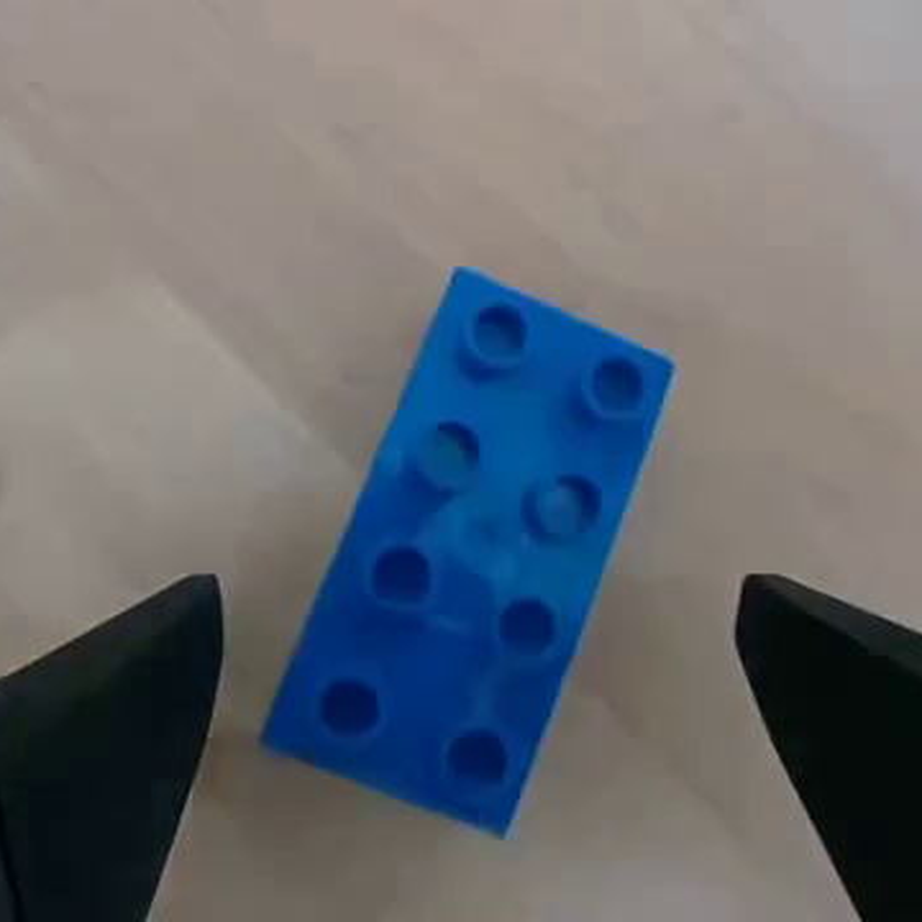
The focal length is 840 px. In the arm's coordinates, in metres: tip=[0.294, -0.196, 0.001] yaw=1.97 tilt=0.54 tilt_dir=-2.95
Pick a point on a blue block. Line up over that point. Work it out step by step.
Blue block: at (472, 554)
Spot straight below the gripper: (482, 607)
Error right in the picture ≈ -0.003 m
Error up in the picture ≈ 0.006 m
Picture right, in the arm's axes = (cos(yaw), sin(yaw)) = (cos(1.97), sin(1.97)) = (-0.389, 0.921)
Picture up, in the arm's axes = (-sin(yaw), cos(yaw)) = (-0.921, -0.389)
Move = error right · picture right + error up · picture up = -0.003 · (-0.389, 0.921) + 0.006 · (-0.921, -0.389) = (-0.004, -0.005) m
Target = tip + move = (0.294, -0.196) + (-0.004, -0.005) = (0.290, -0.201) m
Distance to move = √((-0.004)² + (-0.005)²) = 0.006 m
Lined up already (within 0.02 m)? 0.006 < 0.02, so yes
